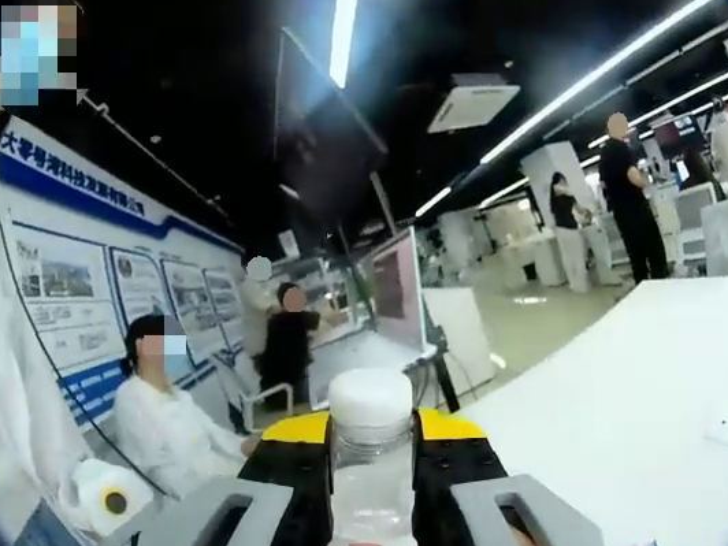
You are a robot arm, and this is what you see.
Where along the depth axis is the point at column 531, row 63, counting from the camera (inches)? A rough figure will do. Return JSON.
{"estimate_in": 88}
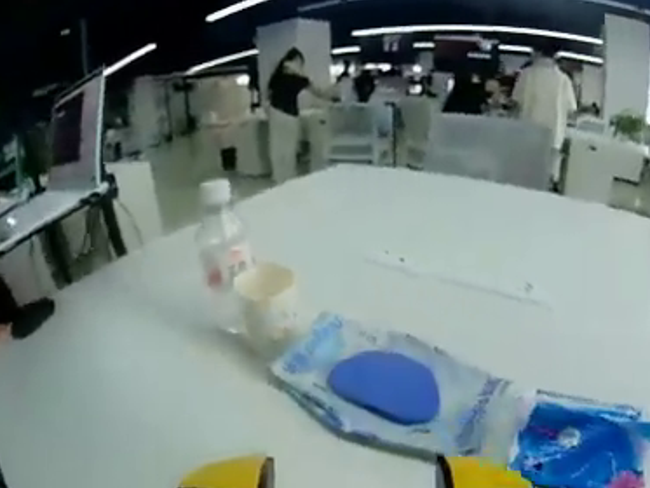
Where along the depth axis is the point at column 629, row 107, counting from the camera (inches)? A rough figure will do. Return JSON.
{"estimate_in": 149}
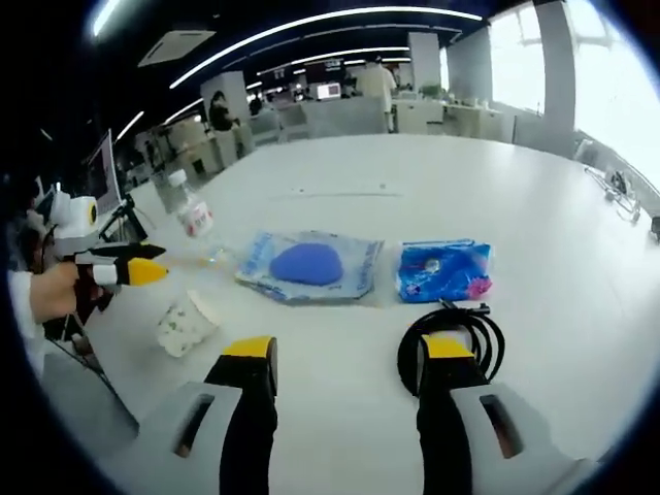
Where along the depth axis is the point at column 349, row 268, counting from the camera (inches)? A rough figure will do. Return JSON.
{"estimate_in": 12}
